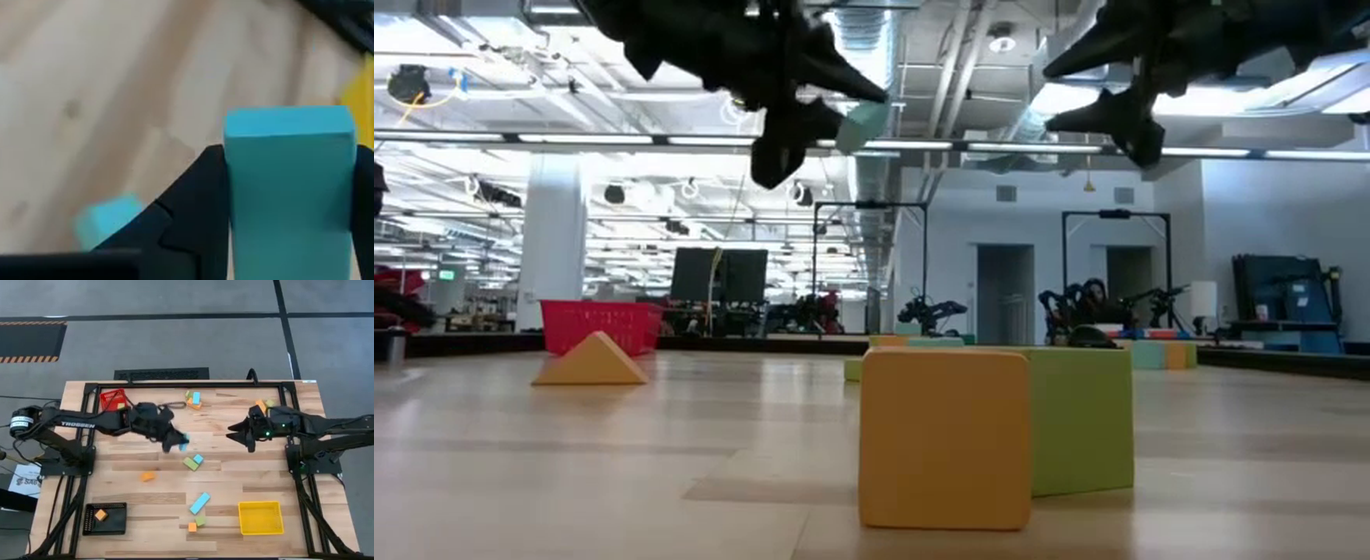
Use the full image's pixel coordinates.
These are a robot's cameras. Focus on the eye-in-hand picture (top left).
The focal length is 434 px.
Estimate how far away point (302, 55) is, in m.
0.519
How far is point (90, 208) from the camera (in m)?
0.274
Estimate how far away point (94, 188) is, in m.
0.283
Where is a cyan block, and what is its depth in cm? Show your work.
Pixel: (287, 199)
Edges: (233, 217), (349, 217)
Size in the image = 349 - 233 = 116 px
Physical size ≈ 2.6 cm
Distance = focal length * physical size / size in the image = 434 * 2.6 / 116 = 9.7 cm
